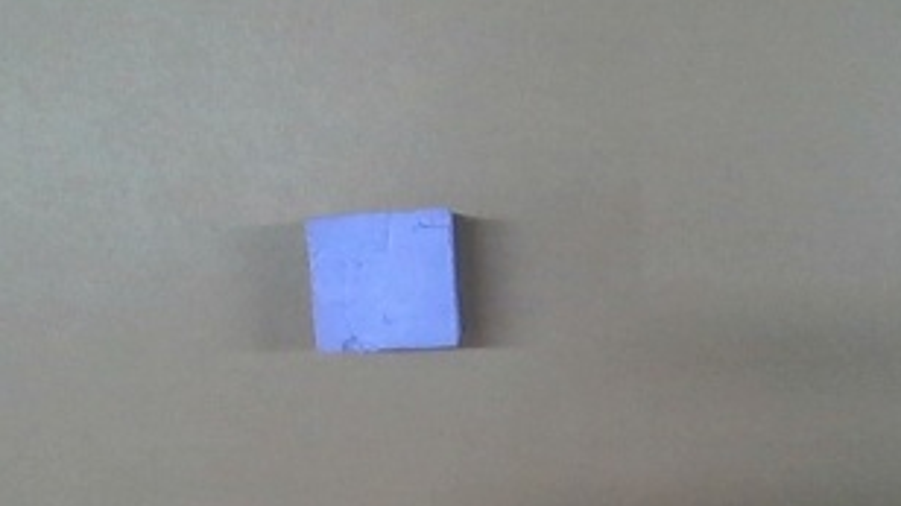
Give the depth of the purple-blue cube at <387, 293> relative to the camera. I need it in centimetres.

48.8

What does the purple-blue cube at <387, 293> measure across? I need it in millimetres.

61

